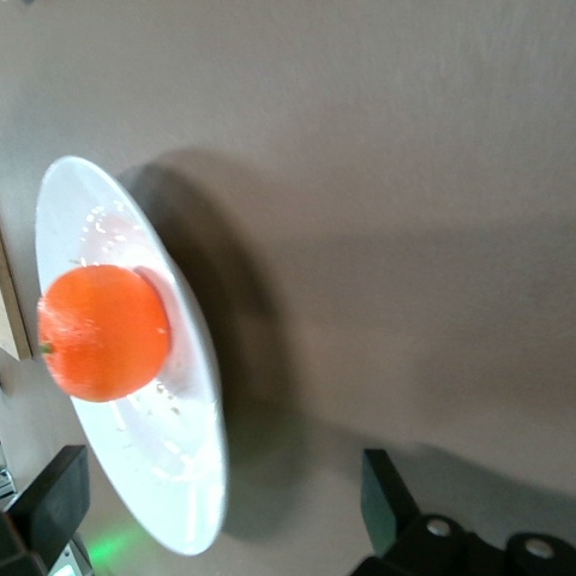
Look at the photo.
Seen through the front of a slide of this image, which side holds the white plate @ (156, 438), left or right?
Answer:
Left
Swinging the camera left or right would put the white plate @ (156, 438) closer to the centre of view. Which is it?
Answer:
Left
